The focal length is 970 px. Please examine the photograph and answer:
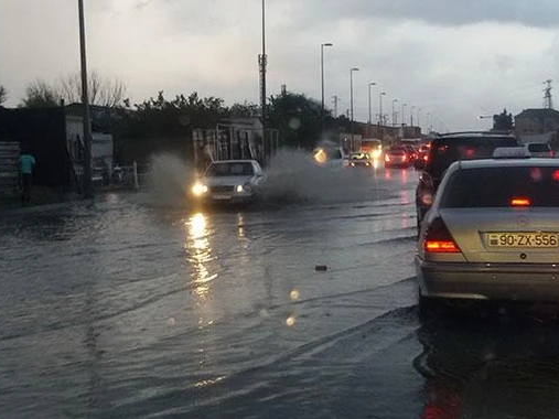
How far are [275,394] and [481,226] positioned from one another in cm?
270

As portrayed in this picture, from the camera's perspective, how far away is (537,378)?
6935mm

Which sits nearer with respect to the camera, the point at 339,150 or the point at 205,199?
the point at 205,199

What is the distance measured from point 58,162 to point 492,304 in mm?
29099

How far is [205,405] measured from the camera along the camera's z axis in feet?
20.8

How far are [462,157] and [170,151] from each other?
31.7 metres

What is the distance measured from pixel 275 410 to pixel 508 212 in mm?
3229

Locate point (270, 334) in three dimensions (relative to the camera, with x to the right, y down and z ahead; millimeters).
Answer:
(-78, 1107, 8601)

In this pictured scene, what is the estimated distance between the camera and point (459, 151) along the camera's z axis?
16502mm

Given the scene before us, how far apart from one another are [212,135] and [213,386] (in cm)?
3604

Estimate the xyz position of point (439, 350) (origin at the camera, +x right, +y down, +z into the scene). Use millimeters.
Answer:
(1297, 1141, 7911)

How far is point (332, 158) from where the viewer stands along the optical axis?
41227mm

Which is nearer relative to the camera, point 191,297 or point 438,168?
point 191,297

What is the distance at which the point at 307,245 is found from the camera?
1606 cm

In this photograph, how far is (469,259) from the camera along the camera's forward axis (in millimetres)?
8315

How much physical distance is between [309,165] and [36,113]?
10621 millimetres

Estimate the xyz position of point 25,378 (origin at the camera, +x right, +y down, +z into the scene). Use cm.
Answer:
(-187, 125, 713)

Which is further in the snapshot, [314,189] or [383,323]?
[314,189]

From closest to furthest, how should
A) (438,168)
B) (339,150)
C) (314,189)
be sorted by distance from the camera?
(438,168) → (314,189) → (339,150)

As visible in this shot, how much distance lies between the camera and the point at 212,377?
7068 mm

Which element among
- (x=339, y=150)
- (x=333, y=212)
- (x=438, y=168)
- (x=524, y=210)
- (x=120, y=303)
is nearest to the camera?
(x=524, y=210)

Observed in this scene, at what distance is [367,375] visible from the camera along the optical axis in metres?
7.04

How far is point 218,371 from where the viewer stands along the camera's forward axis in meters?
7.28
